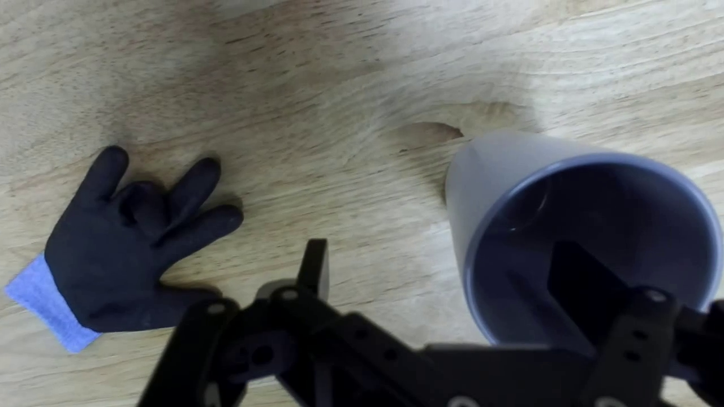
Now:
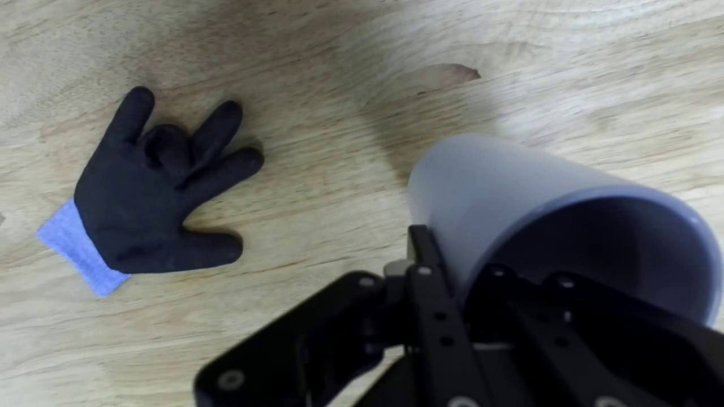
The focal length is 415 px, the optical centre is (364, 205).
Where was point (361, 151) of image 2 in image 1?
[343, 207]
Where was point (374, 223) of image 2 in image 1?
[358, 278]
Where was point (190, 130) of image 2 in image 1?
[166, 185]
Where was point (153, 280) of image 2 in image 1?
[129, 335]
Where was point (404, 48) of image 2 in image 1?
[386, 106]
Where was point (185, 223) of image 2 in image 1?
[162, 278]
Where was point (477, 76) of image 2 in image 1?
[460, 134]
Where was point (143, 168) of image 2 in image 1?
[118, 226]
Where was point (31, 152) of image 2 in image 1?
[0, 206]
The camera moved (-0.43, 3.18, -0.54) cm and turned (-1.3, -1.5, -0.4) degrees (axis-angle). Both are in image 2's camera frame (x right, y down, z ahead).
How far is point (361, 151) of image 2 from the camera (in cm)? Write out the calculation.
Match in image 1: (343, 207)
Lens distortion: small
Without the rotation = (343, 207) rotated by (1.3, 1.5, 0.4) degrees = (354, 197)
Shift in y = 197 - 151 = 46 px
Pixels from centre = 197 - 205 = -8 px
Depth = (focal length × move down - pixels from centre × move ahead) / shift = (415 × 3.18 - (-8) × (-0.54)) / 46 = (1319.7 - 4.32) / 46 = 1315.38 / 46 = 28.6 cm
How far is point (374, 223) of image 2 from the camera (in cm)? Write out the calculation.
Match in image 1: (358, 278)
Lens distortion: small
Without the rotation = (358, 278) rotated by (1.3, 1.5, 0.4) degrees = (368, 268)
Shift in y = 268 - 223 = 45 px
Pixels from centre = 268 - 205 = 63 px
Depth = (focal length × move down - pixels from centre × move ahead) / shift = (415 × 3.18 - 63 × (-0.54)) / 45 = (1319.7 - (-34.02)) / 45 = 1353.72 / 45 = 30.1 cm
